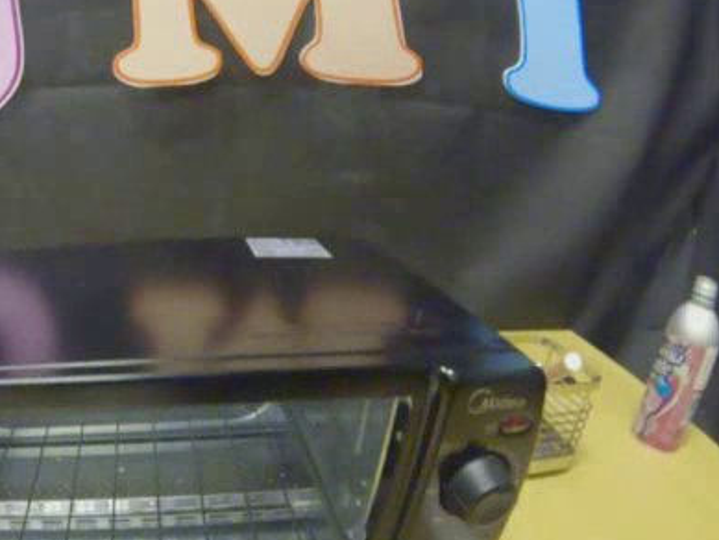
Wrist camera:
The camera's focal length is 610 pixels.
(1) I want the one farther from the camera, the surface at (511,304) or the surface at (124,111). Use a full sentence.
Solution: Between the surface at (511,304) and the surface at (124,111), the one lying at greater depth is the surface at (511,304).
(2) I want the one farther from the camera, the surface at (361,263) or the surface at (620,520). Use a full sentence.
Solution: Between the surface at (361,263) and the surface at (620,520), the one lying at greater depth is the surface at (620,520).
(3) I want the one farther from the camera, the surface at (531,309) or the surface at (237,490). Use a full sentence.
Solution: Between the surface at (531,309) and the surface at (237,490), the one lying at greater depth is the surface at (531,309).
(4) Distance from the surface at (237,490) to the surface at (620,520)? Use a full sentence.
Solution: A straight line from the surface at (620,520) to the surface at (237,490) would be 34.7 centimeters long.
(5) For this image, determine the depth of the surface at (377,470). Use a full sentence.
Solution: Looking through the camera, the surface at (377,470) is about 26.3 centimeters away.
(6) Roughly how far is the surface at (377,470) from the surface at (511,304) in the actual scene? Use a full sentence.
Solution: The distance from the surface at (377,470) to the surface at (511,304) is 66.2 centimeters.
